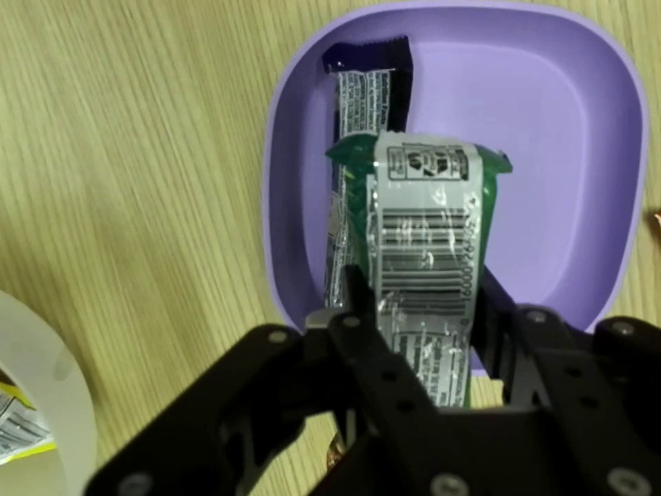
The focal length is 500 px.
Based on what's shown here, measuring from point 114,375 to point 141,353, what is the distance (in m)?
0.023

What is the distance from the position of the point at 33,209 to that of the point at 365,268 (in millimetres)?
215

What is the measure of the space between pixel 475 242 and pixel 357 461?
8.0 cm

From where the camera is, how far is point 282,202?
0.258 m

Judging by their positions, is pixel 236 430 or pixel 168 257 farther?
pixel 168 257

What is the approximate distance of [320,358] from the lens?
0.121 m

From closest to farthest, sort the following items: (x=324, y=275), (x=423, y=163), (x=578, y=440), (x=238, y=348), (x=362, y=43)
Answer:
(x=578, y=440) < (x=238, y=348) < (x=423, y=163) < (x=362, y=43) < (x=324, y=275)

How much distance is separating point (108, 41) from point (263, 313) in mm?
166

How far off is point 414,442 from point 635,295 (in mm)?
271

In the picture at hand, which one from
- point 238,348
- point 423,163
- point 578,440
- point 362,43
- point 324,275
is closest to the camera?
point 578,440

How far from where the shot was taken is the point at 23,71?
25.6 centimetres

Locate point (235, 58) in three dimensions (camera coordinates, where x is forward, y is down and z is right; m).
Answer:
(0.256, -0.097, -0.049)

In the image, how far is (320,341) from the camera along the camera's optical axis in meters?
0.127

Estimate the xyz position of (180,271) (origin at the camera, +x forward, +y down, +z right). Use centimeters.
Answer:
(28.6, 1.3, -8.6)

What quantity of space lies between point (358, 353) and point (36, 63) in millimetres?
244

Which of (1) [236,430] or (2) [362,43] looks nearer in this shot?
(1) [236,430]

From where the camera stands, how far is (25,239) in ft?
0.915

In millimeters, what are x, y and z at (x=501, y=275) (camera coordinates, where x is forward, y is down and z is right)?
(288, 15, 97)

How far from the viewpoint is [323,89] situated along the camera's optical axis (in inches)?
10.13

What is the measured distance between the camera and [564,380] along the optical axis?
94 mm

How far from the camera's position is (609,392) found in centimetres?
9.1

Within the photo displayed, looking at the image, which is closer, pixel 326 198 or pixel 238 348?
pixel 238 348

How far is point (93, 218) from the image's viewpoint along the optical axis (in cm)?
27.7
